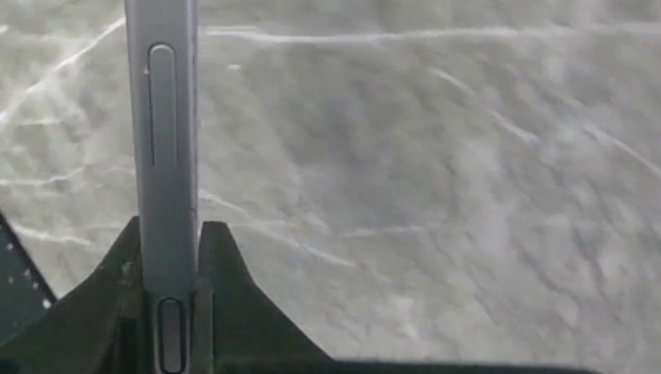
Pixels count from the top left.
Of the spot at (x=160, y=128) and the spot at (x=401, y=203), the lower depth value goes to the spot at (x=160, y=128).
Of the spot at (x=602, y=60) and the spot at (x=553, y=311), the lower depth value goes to the spot at (x=602, y=60).
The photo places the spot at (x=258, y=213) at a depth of 27.1 centimetres.
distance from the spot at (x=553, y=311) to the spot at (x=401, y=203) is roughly 8.0 centimetres
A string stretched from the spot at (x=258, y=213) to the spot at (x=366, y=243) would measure 4.3 centimetres.
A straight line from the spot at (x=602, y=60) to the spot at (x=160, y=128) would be 19.8 centimetres long.
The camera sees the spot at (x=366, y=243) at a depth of 28.1 centimetres.
